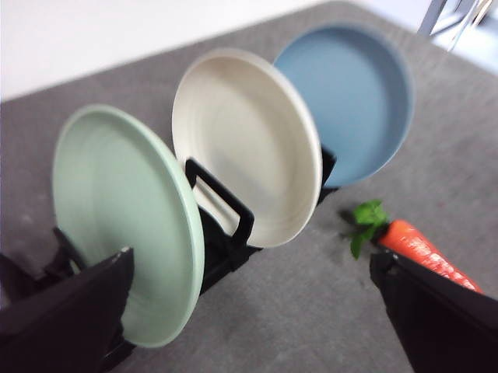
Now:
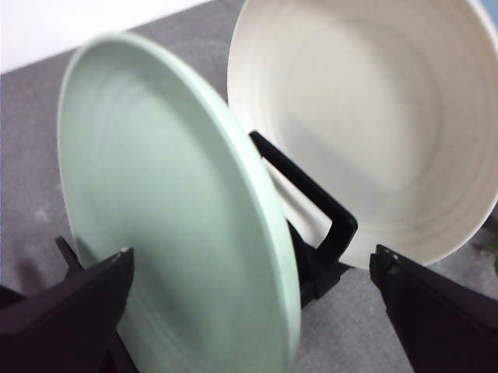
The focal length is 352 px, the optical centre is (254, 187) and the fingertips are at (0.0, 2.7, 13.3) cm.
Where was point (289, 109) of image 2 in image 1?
[215, 143]
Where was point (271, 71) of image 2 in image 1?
[202, 119]
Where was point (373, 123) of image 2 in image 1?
[263, 154]
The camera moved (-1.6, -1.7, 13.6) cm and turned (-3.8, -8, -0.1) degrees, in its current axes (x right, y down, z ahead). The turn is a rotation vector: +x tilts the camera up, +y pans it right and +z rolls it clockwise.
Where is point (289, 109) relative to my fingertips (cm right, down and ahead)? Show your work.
Match in image 1: (215, 143)
Lens distortion: small
Corrected for the turn = (215, 143) rotated by (3.8, 8, 0.1) degrees = (264, 119)
Shift in x = 264 - 289 = -25 px
Pixels from centre = 264 - 254 = 10 px
Depth = (focal length * move right - pixels from centre * move ahead) / shift = (352 * (-1.6) - 10 * 13.6) / (-25) = (-563.2 - 136) / (-25) = -699.2 / (-25) = 28.0 cm
Right of the camera = (x - centre x) * depth / focal length = (289 - 254) * 28.0 / 352 = 2.8 cm
Down from the camera = (y - centre y) * depth / focal length = (109 - 187) * 28.0 / 352 = -6.2 cm
Offset = (right, down, depth) - fingertips = (2.8, -6.2, 28.0) - (0.0, 2.7, 13.3) = (2.8, -8.9, 14.7) cm
If I closed now, would that point be between the fingertips? no
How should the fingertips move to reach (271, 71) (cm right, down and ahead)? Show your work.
Match in image 1: (202, 119)
Lens distortion: small
Corrected for the turn = (202, 119) rotated by (3.8, 8, 0.1) degrees = (251, 95)
Shift in y = 95 - 71 = 24 px
Pixels from centre = 95 - 187 = -92 px
Depth = (focal length * move down - pixels from centre * move ahead) / shift = (352 * (-1.7) - (-92) * 13.6) / 24 = (-598.4 - (-1251.2)) / 24 = 652.8 / 24 = 27.2 cm
Right of the camera = (x - centre x) * depth / focal length = (271 - 254) * 27.2 / 352 = 1.3 cm
Down from the camera = (y - centre y) * depth / focal length = (71 - 187) * 27.2 / 352 = -9.0 cm
Offset = (right, down, depth) - fingertips = (1.3, -9.0, 27.2) - (0.0, 2.7, 13.3) = (1.3, -11.7, 13.9) cm
If I closed now, would that point be between the fingertips? no
